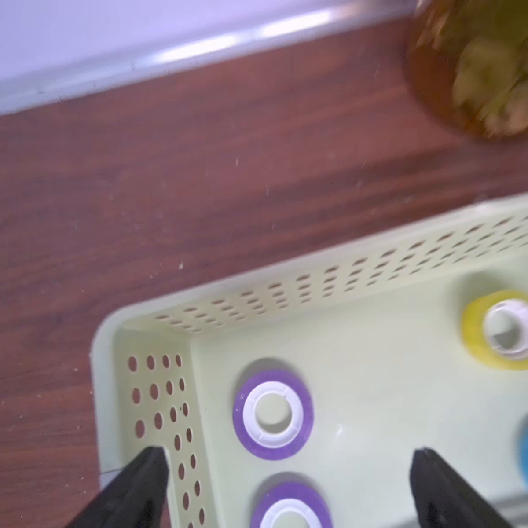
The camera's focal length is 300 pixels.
Query: Suppose a light puff of air blows the purple tape roll seen at 270,446 slightly toward the camera's right. Do the purple tape roll seen at 270,446 and the yellow roll seen at 511,305 end up further apart or closer together?
Result: closer together
Query: A person stands across from the camera looking straight at it. To that person, is the yellow roll seen at 511,305 on the right or left side of the purple tape roll seen at 270,446?
Result: left
